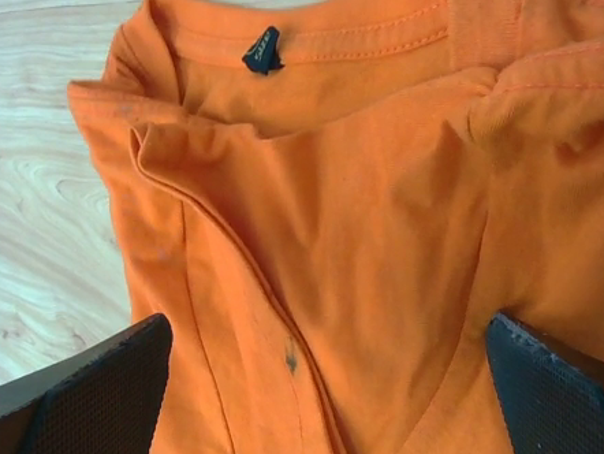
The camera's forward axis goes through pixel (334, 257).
Input: How far and in which direction is the small dark label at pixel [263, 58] from the gripper's fingertips? Give it as x, y, z in meters using camera axes x right, y down, z forward.
Output: (-0.024, -0.091, 0.039)
